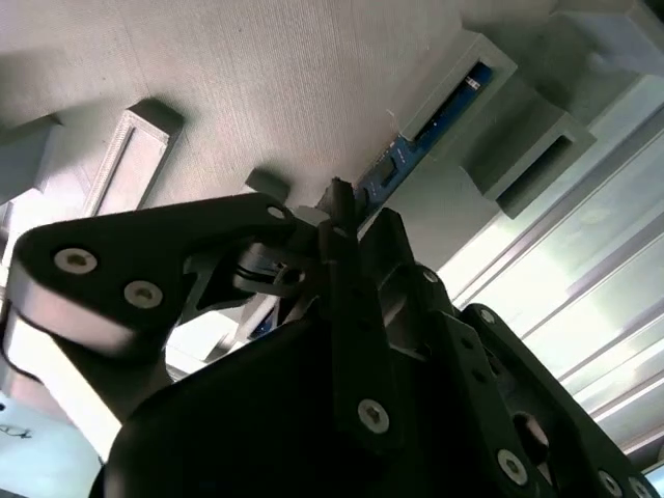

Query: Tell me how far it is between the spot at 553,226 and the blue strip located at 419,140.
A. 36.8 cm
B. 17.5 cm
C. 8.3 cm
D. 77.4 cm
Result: C
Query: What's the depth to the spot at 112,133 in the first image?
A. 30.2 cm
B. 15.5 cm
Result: B
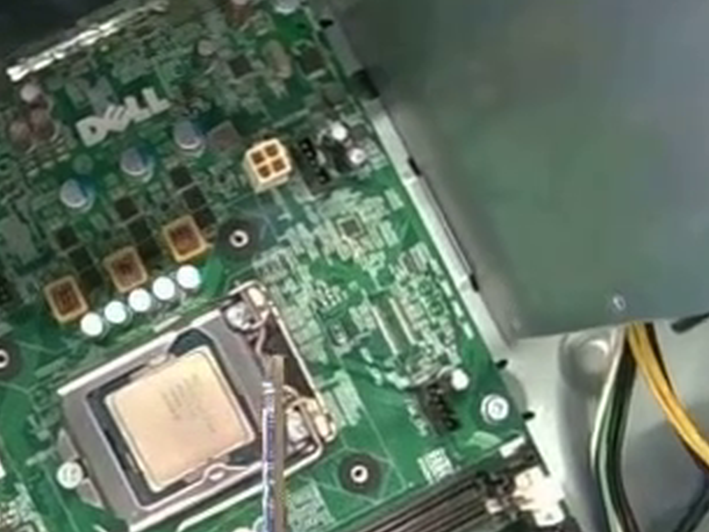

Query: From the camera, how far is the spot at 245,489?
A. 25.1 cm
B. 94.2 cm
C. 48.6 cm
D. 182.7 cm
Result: A
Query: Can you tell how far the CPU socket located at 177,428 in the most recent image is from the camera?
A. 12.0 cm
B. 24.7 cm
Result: B
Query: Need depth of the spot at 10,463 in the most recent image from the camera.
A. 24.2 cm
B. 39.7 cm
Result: A
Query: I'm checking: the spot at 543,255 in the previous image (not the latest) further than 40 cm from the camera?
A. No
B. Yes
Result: A
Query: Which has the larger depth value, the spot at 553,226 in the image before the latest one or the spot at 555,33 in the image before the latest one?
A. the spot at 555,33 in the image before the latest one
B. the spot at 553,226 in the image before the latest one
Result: B
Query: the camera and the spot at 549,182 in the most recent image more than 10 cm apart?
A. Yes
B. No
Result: A
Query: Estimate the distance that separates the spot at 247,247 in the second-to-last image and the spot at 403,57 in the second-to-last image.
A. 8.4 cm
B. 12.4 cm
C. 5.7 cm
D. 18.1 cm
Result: A
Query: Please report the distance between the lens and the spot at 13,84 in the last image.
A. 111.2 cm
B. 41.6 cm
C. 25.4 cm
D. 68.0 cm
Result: C
